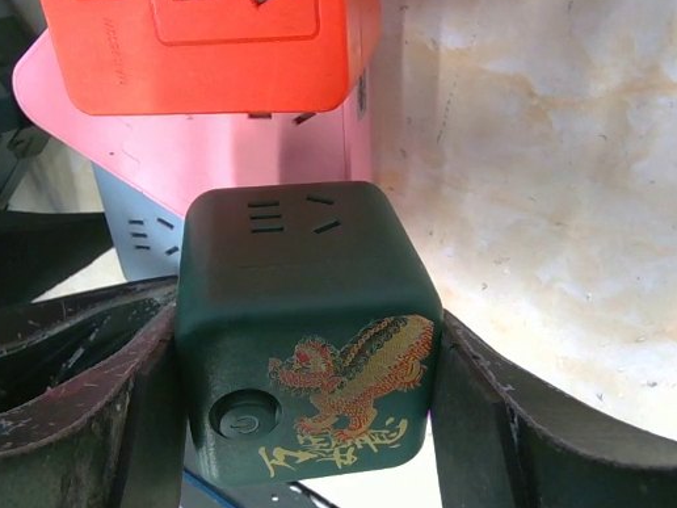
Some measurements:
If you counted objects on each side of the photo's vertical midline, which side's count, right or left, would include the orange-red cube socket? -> left
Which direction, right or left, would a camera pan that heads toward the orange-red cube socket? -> left
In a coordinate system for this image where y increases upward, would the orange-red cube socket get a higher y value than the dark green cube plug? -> yes
